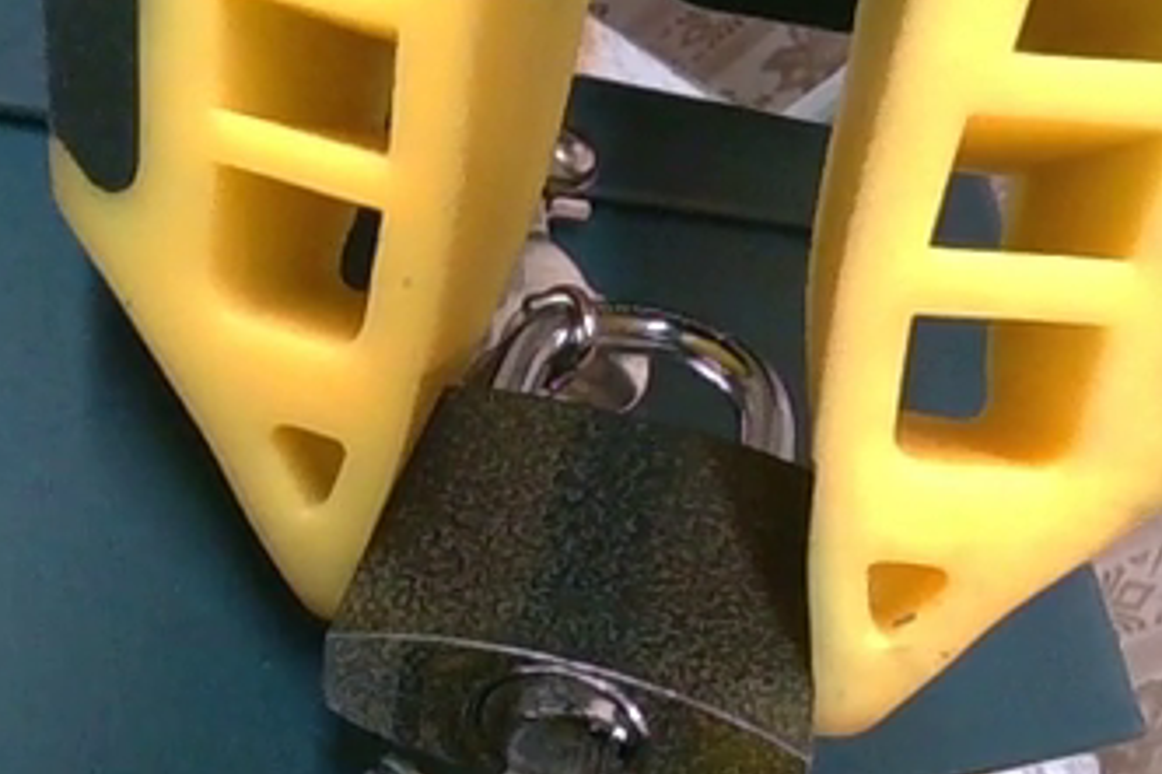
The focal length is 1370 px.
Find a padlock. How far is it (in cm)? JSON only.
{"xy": [575, 604], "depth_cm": 8.7}
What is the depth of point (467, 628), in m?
0.086
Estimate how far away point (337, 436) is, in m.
0.089
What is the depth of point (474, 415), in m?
0.093
